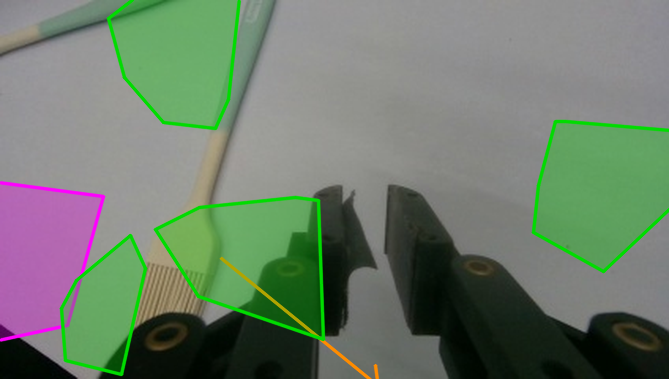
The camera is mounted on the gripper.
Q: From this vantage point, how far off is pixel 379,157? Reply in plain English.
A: The camera is 15.8 cm from pixel 379,157.
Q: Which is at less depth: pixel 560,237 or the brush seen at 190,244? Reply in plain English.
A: Pixel 560,237 is the nearer one.
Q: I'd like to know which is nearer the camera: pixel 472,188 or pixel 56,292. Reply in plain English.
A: Pixel 472,188, by the look of it.
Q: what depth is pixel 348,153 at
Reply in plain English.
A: Roughly 16.2 cm from the viewpoint.
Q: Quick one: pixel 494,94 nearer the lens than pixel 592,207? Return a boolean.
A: false
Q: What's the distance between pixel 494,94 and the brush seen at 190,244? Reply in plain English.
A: It's about 15.8 cm.
